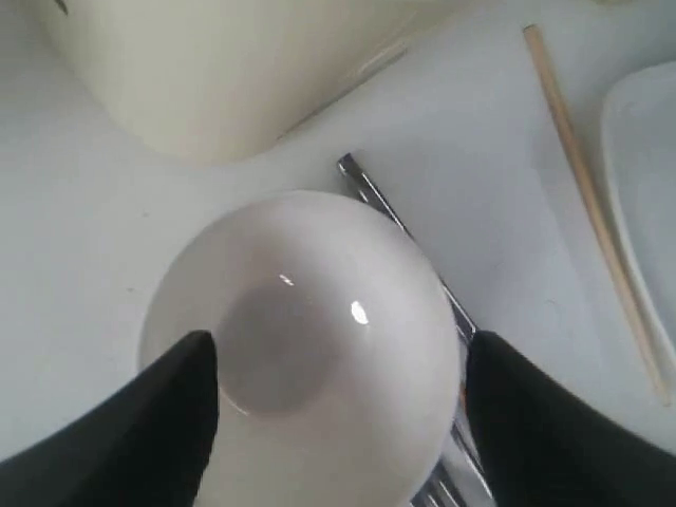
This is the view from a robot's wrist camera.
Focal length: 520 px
- how to center the jaws on the white plate at <639, 108>? left or right, up or down, how much
- 20.2cm right; 2.5cm up
- Along the gripper's pointing direction, how far is the fingertip plane from the white plate at <639, 108>?
- ~25.8cm
